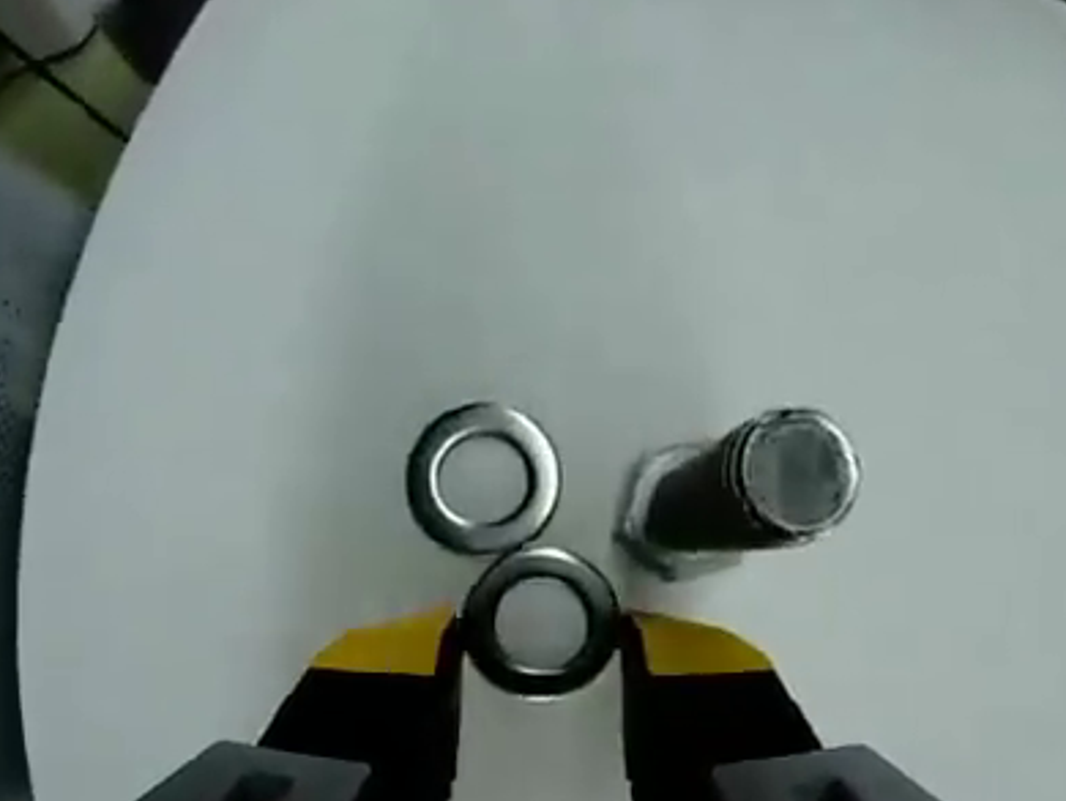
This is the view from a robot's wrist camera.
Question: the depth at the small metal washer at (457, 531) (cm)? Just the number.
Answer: 13.2

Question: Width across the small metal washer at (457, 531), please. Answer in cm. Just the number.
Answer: 3.6

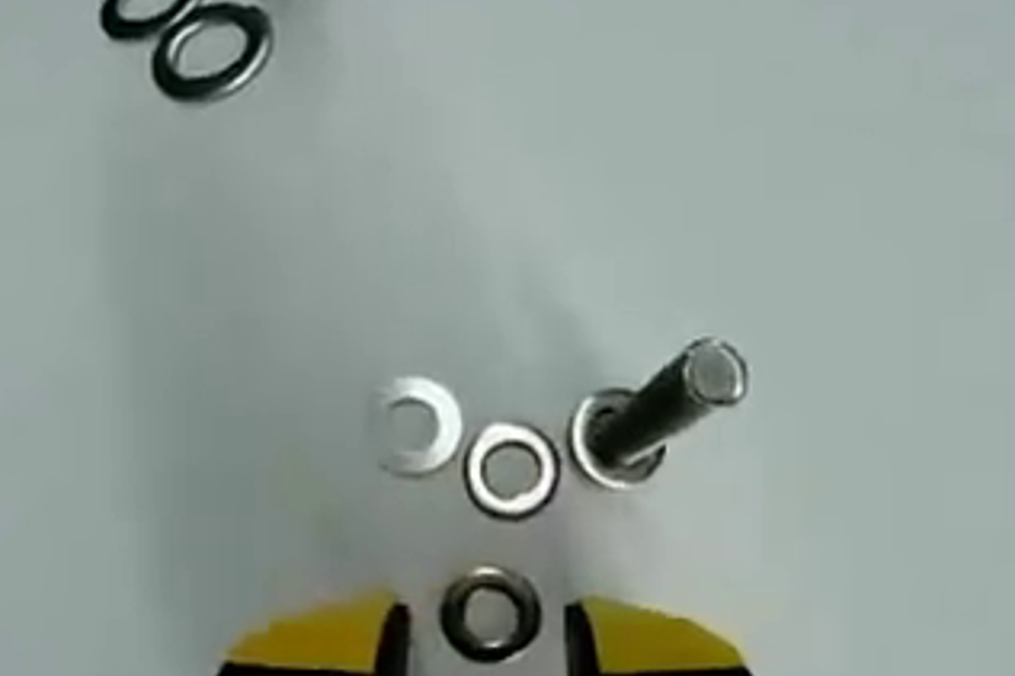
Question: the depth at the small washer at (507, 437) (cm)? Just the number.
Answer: 13.6

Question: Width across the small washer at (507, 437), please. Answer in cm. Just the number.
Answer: 1.9

